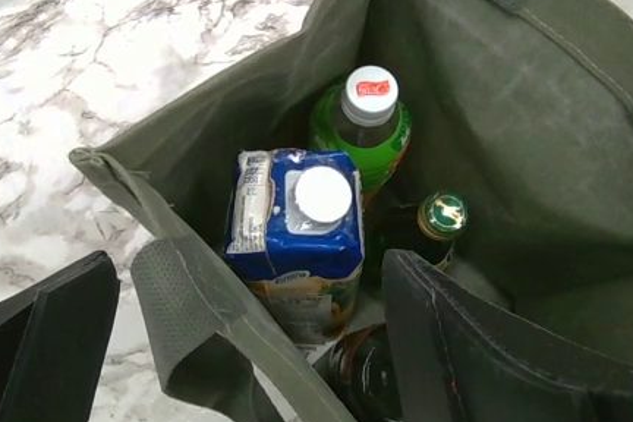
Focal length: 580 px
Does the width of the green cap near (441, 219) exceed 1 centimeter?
yep
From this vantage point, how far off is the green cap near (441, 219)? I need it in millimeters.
332
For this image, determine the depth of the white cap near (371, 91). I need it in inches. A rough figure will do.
13
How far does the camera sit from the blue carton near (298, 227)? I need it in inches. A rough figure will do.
11
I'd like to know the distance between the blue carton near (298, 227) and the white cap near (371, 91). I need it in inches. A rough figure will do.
4
